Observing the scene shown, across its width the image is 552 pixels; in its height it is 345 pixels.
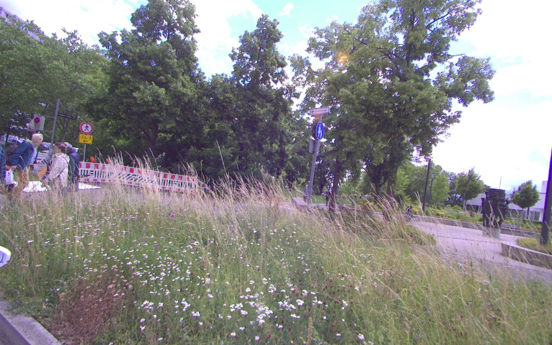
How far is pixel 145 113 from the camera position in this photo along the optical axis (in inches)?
627

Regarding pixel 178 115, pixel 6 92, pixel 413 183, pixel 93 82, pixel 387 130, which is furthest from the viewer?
pixel 413 183

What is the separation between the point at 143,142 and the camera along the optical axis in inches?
841

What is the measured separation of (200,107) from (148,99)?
3847 mm

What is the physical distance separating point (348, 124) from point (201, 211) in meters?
8.66

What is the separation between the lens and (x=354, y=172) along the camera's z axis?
17580 mm

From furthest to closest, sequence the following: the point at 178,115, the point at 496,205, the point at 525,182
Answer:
the point at 525,182 > the point at 496,205 > the point at 178,115

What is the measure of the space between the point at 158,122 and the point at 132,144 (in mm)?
6768

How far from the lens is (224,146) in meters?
16.9

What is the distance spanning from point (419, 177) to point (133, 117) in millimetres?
70073

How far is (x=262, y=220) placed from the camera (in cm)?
505

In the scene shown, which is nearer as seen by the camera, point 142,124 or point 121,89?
point 121,89

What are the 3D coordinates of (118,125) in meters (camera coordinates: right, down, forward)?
(-11.48, -3.78, 20.47)

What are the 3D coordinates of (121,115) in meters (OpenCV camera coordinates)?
(-10.52, -4.20, 19.13)

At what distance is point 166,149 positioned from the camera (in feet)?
68.9

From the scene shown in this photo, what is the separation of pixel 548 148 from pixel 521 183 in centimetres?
2839

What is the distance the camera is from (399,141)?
12.1m

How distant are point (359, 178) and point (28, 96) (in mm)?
31244

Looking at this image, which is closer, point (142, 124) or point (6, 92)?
point (142, 124)

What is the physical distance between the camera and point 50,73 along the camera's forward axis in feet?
101

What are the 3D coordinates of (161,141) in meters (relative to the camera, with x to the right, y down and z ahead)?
(-7.83, -2.50, 19.14)

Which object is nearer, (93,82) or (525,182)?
(93,82)

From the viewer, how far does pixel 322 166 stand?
50.0 metres
